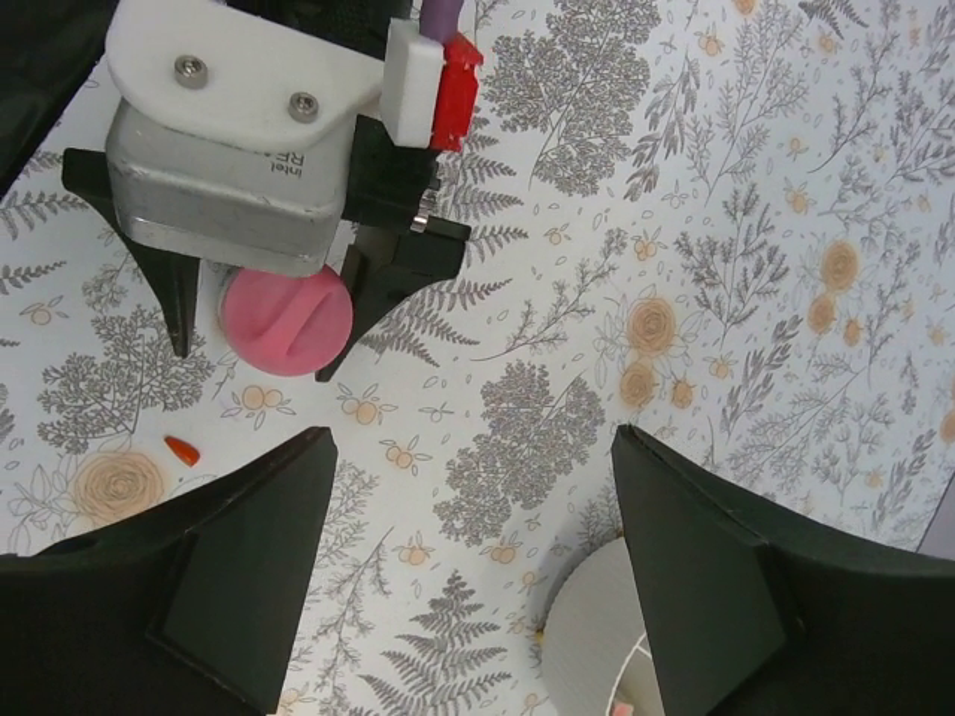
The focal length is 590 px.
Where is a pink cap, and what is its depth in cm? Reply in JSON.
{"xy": [287, 327], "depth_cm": 18.5}
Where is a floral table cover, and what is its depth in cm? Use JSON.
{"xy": [705, 187], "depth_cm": 40.0}
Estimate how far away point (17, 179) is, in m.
0.26
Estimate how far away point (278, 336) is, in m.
0.18
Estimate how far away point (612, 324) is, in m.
0.39
